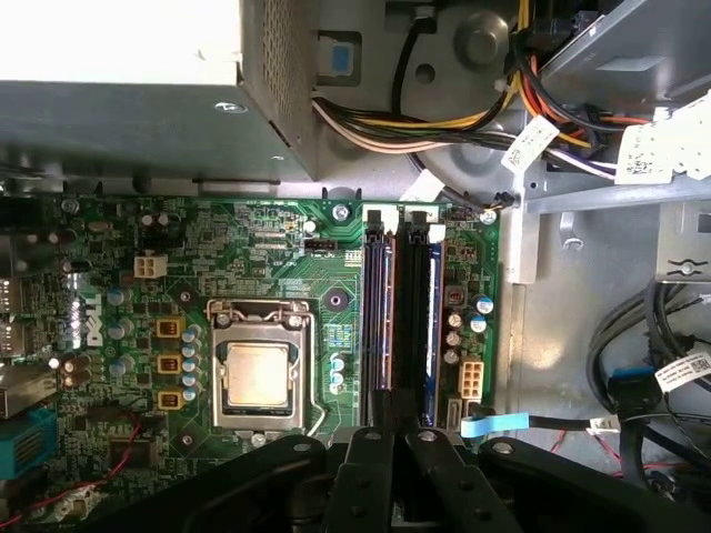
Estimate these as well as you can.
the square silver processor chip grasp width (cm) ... 3
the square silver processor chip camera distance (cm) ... 22
